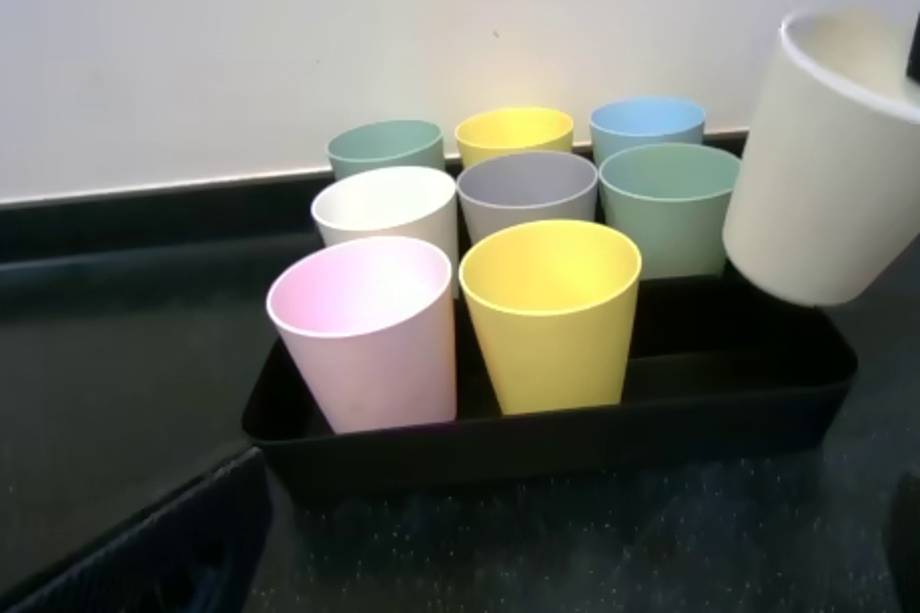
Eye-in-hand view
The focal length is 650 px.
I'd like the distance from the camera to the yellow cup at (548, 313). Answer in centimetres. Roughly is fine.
23 cm
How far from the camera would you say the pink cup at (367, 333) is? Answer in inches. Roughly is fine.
9 in
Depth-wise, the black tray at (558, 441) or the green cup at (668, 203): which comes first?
the black tray
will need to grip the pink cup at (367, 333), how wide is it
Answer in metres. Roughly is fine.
0.07 m
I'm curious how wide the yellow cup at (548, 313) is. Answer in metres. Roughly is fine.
0.06 m
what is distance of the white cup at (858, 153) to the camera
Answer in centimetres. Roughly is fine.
19 cm
